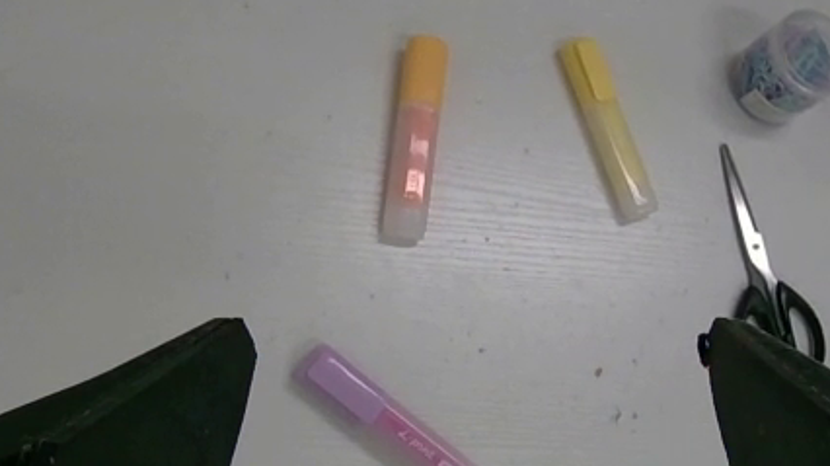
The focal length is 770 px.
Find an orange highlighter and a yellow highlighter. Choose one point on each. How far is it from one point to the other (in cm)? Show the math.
Orange highlighter: pixel (410, 176), depth ≈ 41.2 cm
Yellow highlighter: pixel (583, 59), depth ≈ 46.5 cm
Offset in the image plane ≈ 12.5 cm
Depth offset = 46.5 - 41.2 = 5.3 cm
Straight-line distance = √(offset in the image plane² + depth offset²) = √(12.5² + 5.3²) = 13.6 cm
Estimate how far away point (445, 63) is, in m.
0.434
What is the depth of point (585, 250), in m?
0.450
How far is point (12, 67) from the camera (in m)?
0.369
